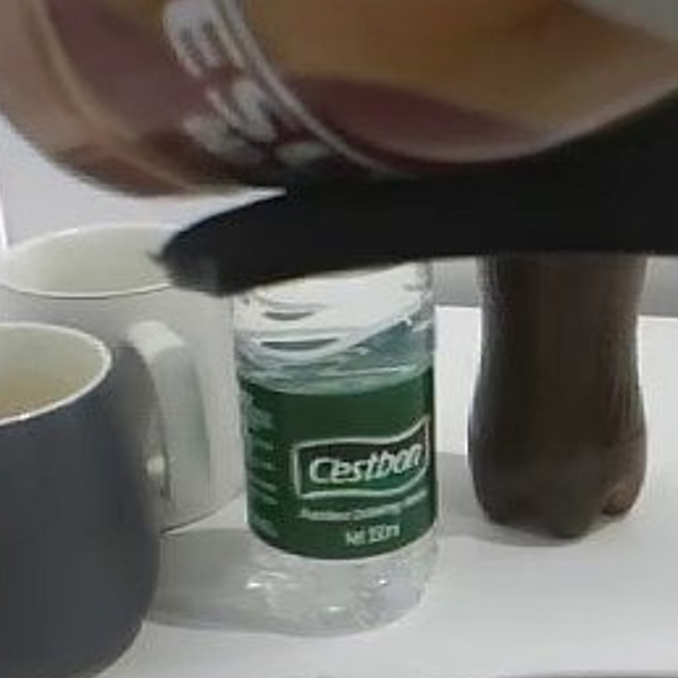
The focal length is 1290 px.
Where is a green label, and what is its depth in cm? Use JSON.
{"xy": [337, 461], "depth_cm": 36.1}
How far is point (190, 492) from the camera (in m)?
0.436
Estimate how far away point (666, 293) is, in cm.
63.4
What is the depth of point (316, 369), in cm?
35.2
